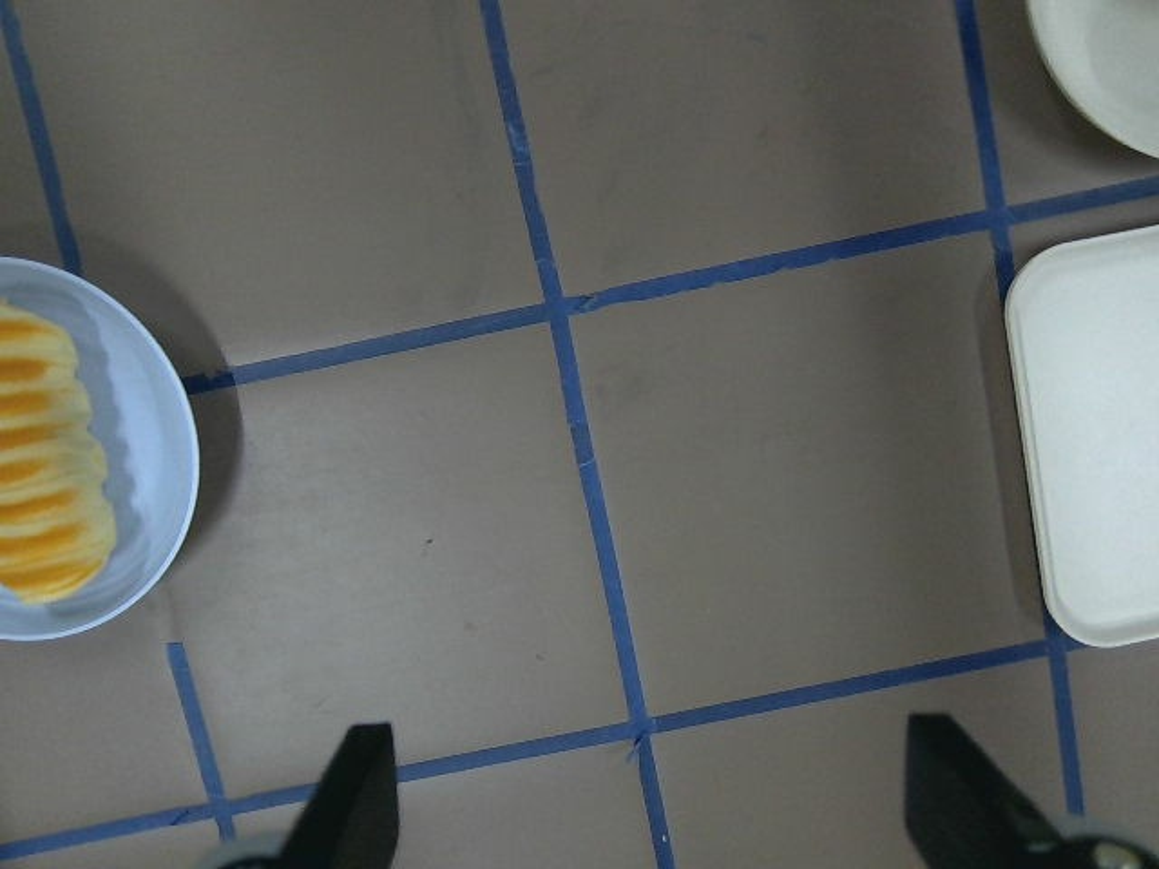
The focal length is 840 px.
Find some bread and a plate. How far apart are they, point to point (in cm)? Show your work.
Bread: at (58, 529), depth ~ 42.2 cm
Plate: at (142, 417), depth ~ 45.4 cm
Offset across the image ~ 6.3 cm
Depth offset = 45.4 - 42.2 = 3.2 cm
Distance = sqrt(offset across the image**2 + depth offset**2) = sqrt(6.3**2 + 3.2**2) = 7.1 cm
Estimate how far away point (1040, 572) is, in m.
0.47
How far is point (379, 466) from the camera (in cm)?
45.8
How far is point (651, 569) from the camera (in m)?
0.47
